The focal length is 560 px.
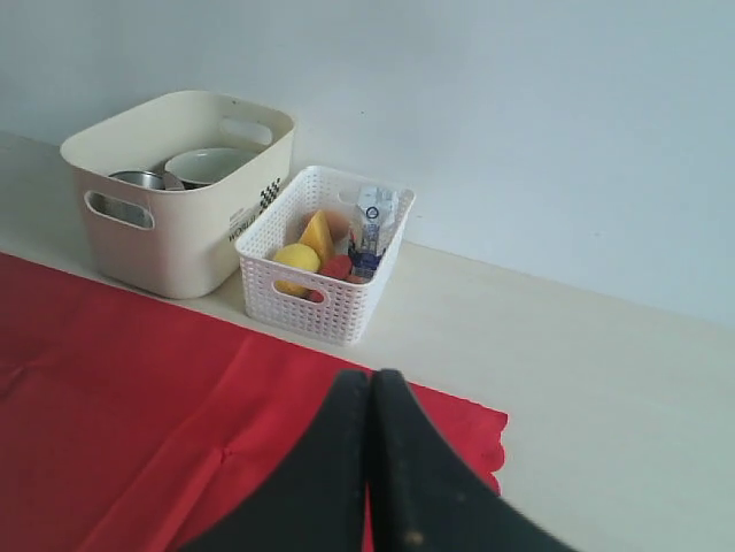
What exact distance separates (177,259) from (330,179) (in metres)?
0.23

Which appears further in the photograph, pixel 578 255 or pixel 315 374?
pixel 578 255

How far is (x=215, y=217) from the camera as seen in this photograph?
0.57 metres

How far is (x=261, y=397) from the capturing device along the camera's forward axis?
511 mm

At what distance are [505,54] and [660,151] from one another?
0.623 feet

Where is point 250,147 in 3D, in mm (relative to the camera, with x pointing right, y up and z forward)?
(-151, 140, 750)

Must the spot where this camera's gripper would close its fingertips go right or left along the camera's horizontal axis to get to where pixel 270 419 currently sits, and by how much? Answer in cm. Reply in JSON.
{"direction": "left", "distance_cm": 8.4}

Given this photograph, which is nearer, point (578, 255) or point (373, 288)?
point (373, 288)

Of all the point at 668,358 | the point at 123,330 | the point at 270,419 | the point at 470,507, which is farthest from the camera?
the point at 668,358

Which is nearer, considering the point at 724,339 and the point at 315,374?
the point at 315,374

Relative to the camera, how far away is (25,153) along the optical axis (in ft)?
2.72

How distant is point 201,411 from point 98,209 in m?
0.23

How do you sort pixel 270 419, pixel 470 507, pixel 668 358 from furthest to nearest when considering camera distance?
pixel 668 358, pixel 270 419, pixel 470 507

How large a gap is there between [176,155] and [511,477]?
0.55 meters

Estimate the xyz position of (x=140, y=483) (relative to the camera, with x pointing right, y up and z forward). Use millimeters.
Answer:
(-171, -174, 434)

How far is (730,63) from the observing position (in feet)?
1.75

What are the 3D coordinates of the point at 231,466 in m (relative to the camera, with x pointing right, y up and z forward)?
(-0.106, -0.169, 0.454)

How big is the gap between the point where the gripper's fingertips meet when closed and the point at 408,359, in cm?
46.3

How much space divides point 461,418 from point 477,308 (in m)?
0.17

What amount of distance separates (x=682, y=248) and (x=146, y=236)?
0.58 metres

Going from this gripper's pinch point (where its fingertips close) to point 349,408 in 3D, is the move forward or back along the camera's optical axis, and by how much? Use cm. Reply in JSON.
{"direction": "back", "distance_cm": 2.3}

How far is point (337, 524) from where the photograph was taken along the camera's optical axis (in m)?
0.07

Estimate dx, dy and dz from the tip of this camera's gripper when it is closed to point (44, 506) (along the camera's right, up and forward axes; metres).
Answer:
(-0.233, -0.148, 0.292)

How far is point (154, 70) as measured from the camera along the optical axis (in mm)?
744

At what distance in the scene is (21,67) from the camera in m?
0.81

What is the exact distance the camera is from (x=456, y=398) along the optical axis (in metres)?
0.53

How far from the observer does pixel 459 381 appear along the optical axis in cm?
55.9
